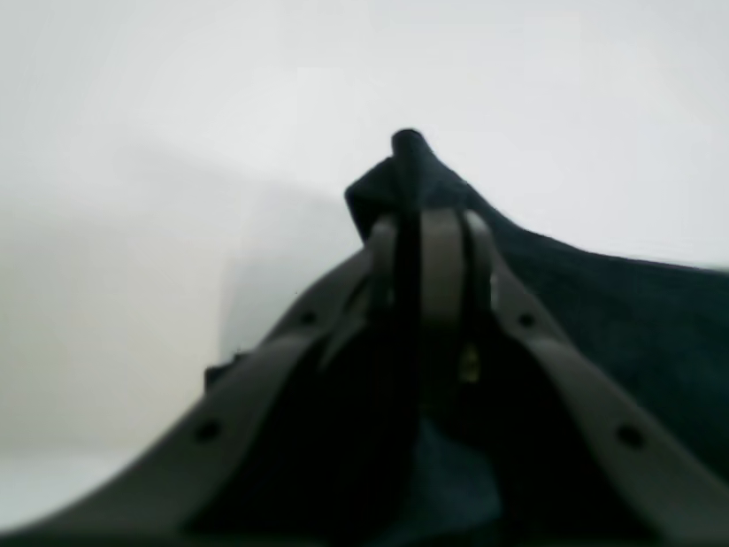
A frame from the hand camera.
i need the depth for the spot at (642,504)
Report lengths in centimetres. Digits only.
5.0

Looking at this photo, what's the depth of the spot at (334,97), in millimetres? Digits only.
176

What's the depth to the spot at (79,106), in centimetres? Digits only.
18.2

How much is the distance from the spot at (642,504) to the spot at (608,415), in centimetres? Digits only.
1.4

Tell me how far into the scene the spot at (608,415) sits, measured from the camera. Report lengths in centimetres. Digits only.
6.3

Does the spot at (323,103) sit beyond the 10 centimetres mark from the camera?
yes

